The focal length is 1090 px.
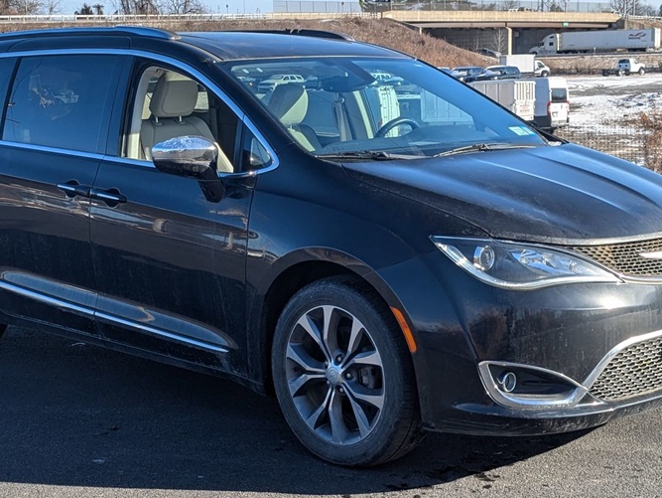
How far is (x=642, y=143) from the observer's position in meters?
14.7

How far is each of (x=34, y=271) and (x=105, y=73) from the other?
1.18 m

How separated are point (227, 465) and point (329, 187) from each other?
1282mm

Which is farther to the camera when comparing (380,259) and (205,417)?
(205,417)

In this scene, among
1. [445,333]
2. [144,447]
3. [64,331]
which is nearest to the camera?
[445,333]

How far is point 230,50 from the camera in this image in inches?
217

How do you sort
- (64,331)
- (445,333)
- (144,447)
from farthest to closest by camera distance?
(64,331)
(144,447)
(445,333)

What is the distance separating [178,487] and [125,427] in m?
0.91

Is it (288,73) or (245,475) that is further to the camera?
(288,73)

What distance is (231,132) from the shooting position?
5122 millimetres

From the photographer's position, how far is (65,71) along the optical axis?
596 cm

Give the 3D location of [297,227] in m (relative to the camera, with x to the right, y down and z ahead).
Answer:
(-0.14, -0.09, 4.64)

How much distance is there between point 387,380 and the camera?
173 inches

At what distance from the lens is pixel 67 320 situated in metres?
5.83

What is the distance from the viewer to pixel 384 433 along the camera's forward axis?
4.45 meters

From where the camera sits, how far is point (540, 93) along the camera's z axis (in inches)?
1138

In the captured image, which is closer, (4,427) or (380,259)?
(380,259)

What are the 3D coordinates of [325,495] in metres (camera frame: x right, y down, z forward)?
(-0.02, 0.99, 4.37)

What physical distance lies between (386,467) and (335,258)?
931 millimetres

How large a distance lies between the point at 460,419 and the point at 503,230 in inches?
29.6

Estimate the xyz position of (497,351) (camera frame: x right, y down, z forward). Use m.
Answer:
(0.63, 0.39, 4.17)

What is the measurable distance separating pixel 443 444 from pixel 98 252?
1.98 meters

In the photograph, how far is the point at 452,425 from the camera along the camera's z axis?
14.1ft
